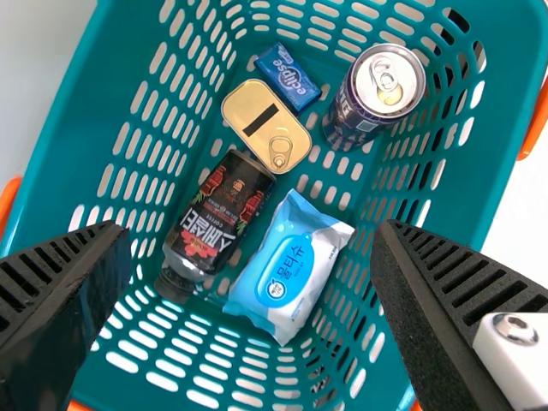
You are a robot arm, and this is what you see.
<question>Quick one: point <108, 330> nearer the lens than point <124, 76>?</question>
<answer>No.</answer>
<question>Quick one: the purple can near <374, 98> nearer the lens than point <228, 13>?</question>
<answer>Yes.</answer>
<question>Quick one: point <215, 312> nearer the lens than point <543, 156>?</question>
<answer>No.</answer>
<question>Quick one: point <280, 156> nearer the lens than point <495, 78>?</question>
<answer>No.</answer>
